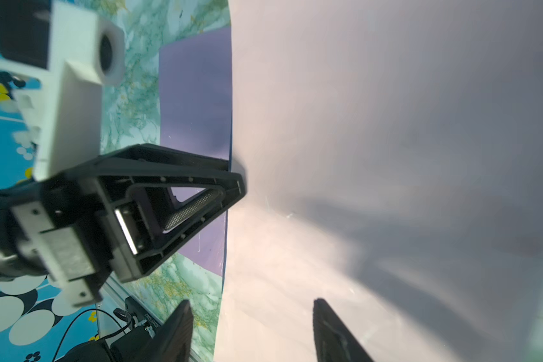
What lateral offset do the fingertips have to make up to be aligned with the lilac paper at pixel <196, 59>?
a. 2.4 in right
b. 2.4 in left
b

Report the depth value at the lilac paper at pixel <196, 59>.
a. 9.8 in
b. 5.2 in
c. 2.7 in
d. 18.6 in
a

Determine, in the wrist camera frame, whether the TCP must shift up or down to point straight at the lilac paper at pixel <196, 59>.
a. down
b. up
b

